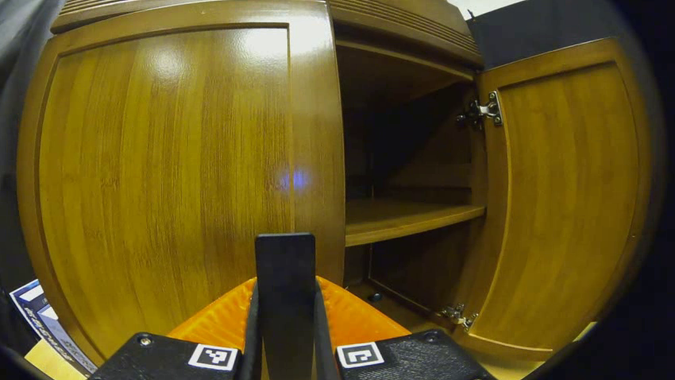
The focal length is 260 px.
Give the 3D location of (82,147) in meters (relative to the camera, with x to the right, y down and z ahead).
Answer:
(-0.173, -0.028, 0.106)

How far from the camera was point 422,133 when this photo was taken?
44.8 cm

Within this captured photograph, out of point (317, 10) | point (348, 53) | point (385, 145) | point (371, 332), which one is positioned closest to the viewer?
point (371, 332)

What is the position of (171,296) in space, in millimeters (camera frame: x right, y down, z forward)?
(-110, 91, 137)

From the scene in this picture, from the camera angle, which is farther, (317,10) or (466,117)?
(466,117)

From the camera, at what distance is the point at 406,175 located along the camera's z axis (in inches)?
19.90

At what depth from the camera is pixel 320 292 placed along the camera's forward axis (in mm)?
130

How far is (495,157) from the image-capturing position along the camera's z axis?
0.308 meters

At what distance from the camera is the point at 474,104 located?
324 mm

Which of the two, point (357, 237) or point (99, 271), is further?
point (357, 237)

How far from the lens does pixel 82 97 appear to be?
0.100m

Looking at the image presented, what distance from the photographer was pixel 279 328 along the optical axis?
0.396ft

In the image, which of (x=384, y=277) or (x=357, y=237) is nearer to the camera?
(x=357, y=237)

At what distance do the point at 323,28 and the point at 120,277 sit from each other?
269 millimetres

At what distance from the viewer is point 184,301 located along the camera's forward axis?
14.0 centimetres

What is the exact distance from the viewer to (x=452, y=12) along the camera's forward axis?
0.921 ft

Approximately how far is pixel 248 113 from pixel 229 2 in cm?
11.5

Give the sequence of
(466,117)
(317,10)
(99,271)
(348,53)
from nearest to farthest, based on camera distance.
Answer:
(99,271), (317,10), (348,53), (466,117)

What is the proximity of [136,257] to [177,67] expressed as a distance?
0.510 feet

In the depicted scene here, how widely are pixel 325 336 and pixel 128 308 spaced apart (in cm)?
15.6

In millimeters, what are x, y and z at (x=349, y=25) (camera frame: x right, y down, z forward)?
(21, -175, 196)

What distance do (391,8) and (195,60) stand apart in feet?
0.764

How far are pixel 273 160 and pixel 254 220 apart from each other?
0.151 ft
